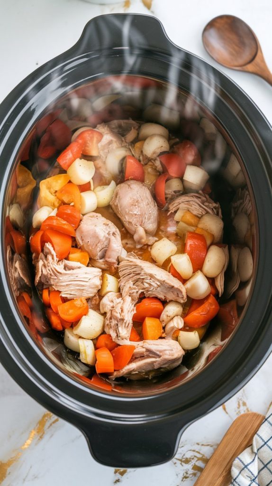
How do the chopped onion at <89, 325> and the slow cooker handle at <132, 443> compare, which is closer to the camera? the slow cooker handle
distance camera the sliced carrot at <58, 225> 66.4 cm
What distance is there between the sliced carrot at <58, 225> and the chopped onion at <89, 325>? 11.1 cm
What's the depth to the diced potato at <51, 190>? 68.9 cm
